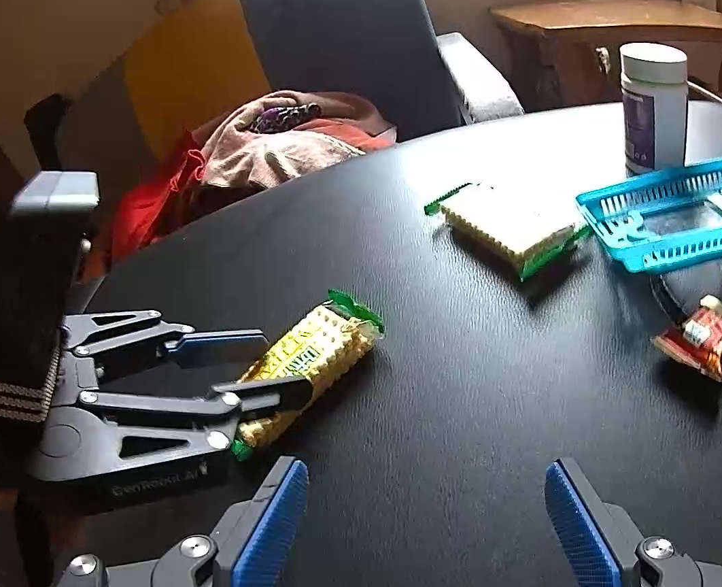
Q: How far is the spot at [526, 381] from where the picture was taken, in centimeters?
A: 18.4 cm
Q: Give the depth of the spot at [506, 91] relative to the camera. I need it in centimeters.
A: 47.8 cm
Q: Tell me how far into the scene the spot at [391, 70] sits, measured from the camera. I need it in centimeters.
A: 81.9 cm
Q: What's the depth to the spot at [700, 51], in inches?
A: 25.0 in
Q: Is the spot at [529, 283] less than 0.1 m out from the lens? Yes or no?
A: no
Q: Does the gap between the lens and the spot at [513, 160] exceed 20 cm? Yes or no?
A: yes
